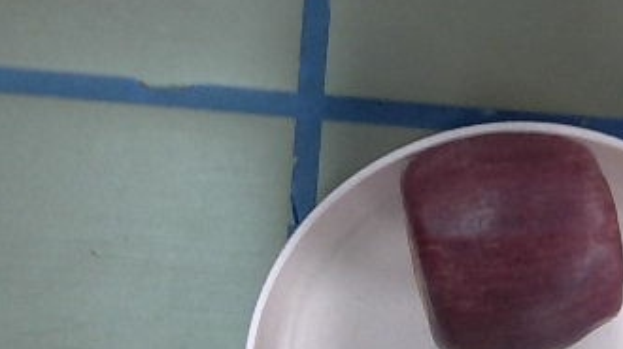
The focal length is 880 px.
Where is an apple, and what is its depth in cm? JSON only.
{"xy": [516, 248], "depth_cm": 25.5}
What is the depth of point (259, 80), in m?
0.321
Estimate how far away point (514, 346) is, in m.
0.268
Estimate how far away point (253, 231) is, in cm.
33.5
